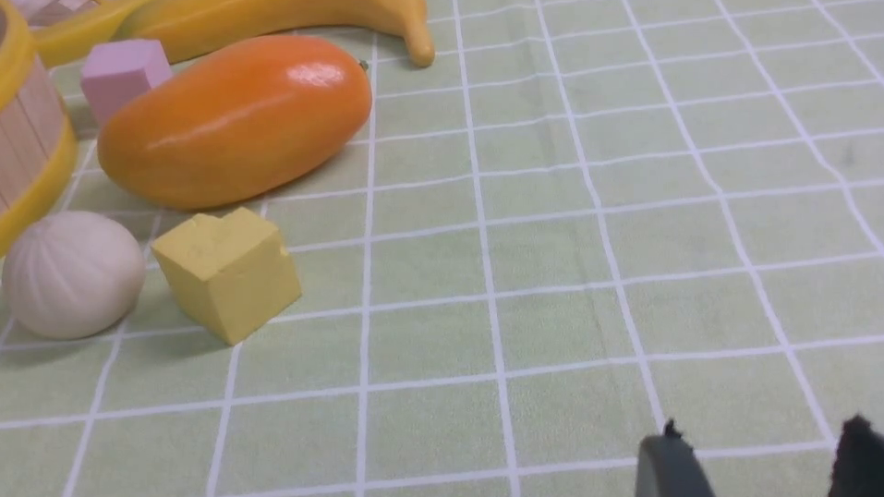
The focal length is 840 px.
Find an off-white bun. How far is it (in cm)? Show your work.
Pixel: (73, 269)
Edge pixels: (50, 216), (97, 332)
Size in the image = sqrt((97 - 50)^2 + (332 - 216)^2) = 125 px
Real size ≈ 4.6 cm
Distance from the camera = focal length * real size / size in the image = 840 * 4.6 / 125 = 30.9 cm
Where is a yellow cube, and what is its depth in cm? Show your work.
Pixel: (229, 269)
Edge pixels: (197, 214), (263, 324)
Size in the image = sqrt((263 - 197)^2 + (324 - 214)^2) = 128 px
Real size ≈ 4.7 cm
Distance from the camera = focal length * real size / size in the image = 840 * 4.7 / 128 = 30.8 cm
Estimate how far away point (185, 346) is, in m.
0.314
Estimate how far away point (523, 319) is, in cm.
30.2
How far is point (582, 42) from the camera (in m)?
0.442
